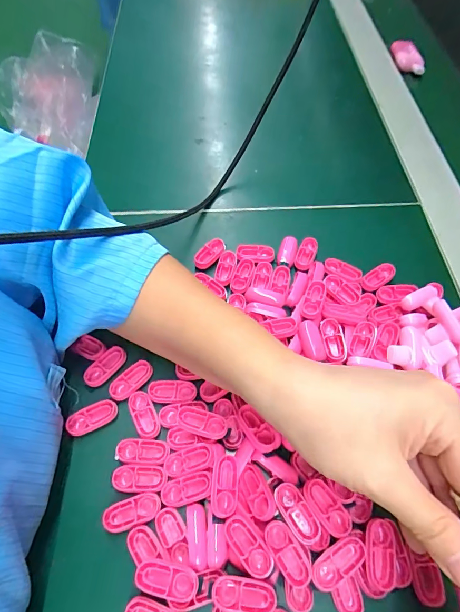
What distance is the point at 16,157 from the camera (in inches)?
8.40

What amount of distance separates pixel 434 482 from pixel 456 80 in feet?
2.125

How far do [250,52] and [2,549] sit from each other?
75.6 centimetres

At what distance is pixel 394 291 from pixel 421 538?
19.8 centimetres

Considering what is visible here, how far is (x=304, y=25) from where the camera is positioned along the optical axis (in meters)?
0.337

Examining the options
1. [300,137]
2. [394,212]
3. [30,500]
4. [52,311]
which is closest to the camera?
[30,500]

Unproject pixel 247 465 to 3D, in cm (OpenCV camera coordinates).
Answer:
(1.2, 10.3, 23.5)

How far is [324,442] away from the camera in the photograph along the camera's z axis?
0.161m

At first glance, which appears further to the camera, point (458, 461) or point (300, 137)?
point (300, 137)

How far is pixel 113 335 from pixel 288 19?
0.605 m

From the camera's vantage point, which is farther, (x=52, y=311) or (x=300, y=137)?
(x=300, y=137)

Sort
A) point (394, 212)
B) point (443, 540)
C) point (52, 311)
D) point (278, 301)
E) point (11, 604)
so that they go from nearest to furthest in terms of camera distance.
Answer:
point (443, 540), point (11, 604), point (52, 311), point (278, 301), point (394, 212)

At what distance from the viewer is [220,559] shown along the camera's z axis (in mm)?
207

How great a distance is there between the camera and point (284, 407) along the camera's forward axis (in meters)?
0.172

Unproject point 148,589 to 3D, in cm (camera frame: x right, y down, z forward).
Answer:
(-4.4, 15.4, 19.7)

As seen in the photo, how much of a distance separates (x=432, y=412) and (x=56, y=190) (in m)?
0.234

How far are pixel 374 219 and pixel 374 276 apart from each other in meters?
0.095

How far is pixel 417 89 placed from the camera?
1.862 feet

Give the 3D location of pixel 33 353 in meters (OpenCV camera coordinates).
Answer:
(-0.112, 0.027, 0.212)

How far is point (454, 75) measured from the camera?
0.562 meters

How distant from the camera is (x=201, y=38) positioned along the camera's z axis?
605 mm

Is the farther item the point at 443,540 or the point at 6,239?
the point at 6,239

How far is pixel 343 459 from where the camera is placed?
0.158 metres
